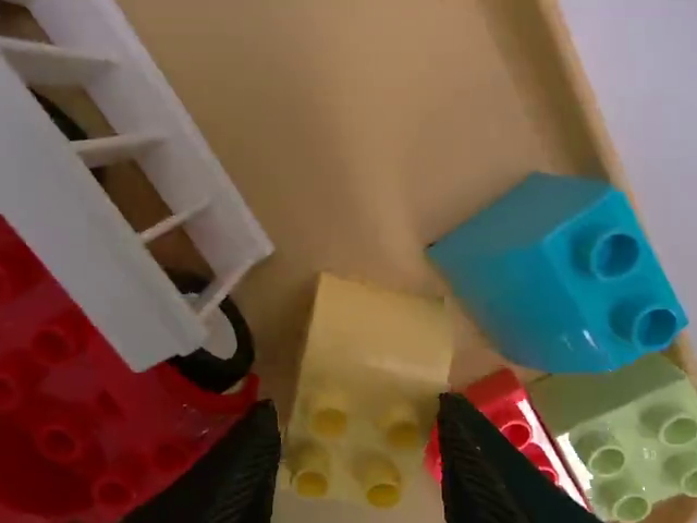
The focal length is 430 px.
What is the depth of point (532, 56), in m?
0.089
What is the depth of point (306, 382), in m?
0.088
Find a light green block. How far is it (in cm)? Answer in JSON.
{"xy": [626, 426], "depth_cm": 9.7}
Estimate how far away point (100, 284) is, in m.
0.062
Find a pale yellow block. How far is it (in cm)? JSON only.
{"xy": [376, 339], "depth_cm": 8.9}
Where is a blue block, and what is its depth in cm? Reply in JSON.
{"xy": [545, 274], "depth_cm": 7.5}
